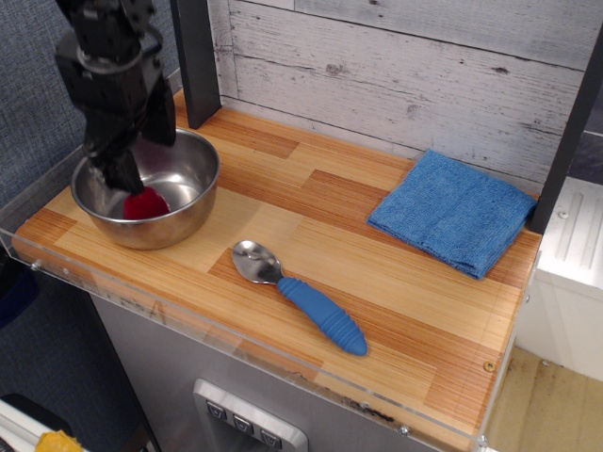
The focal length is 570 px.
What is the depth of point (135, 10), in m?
0.34
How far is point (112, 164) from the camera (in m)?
0.40
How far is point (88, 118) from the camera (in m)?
0.39
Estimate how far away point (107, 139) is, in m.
0.38
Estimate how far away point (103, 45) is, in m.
0.35
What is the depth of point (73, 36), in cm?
37.4
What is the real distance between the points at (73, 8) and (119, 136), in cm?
9.7
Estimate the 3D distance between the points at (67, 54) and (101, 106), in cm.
4.1
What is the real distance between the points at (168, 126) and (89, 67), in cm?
10.0
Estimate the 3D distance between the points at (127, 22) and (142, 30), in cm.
1.8
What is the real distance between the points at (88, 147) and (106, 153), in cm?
1.5
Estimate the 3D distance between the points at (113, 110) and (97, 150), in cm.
3.4
